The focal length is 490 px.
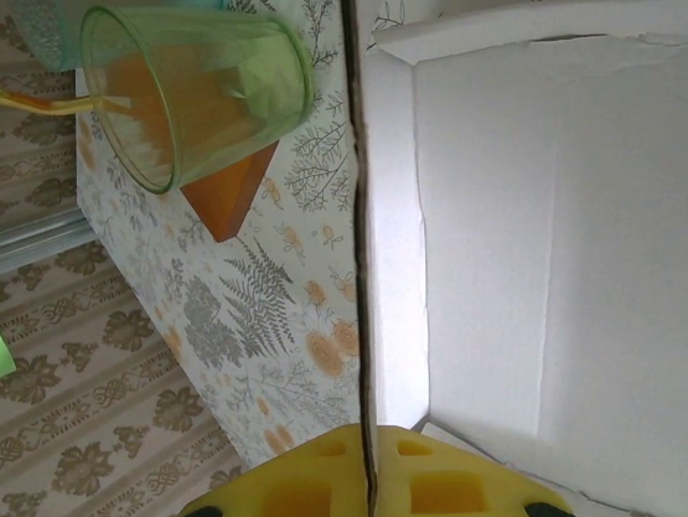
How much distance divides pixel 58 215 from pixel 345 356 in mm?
581

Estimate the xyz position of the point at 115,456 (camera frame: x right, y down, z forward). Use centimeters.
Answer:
(-30.9, 26.9, 66.2)

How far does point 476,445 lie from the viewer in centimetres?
26.1

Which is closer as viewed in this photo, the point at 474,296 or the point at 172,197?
the point at 474,296

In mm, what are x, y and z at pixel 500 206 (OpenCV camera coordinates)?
(66, -22, 201)

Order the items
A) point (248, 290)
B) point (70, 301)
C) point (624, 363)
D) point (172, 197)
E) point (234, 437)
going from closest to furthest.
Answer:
point (624, 363) < point (248, 290) < point (172, 197) < point (234, 437) < point (70, 301)

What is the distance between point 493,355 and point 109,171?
488mm

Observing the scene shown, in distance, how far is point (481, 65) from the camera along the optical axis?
18.5 centimetres

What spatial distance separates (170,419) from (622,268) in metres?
0.683

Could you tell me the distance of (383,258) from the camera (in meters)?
0.222

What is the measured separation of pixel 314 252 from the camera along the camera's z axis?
12.97 inches

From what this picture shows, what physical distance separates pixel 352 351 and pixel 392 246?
14.2cm

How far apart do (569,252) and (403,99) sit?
0.093 metres

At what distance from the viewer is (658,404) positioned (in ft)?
0.609

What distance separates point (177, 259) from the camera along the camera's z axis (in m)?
0.516

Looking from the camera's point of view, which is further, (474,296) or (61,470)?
(61,470)

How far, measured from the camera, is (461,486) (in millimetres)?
70

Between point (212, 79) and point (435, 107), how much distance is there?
0.098 m

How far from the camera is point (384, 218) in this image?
0.215 m

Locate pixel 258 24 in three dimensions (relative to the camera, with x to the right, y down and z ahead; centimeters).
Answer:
(-4.3, -11.7, 24.4)

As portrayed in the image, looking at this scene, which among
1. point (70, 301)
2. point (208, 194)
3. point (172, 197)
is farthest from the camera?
point (70, 301)

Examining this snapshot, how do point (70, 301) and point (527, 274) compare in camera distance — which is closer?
point (527, 274)

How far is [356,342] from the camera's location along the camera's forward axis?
1.107 feet
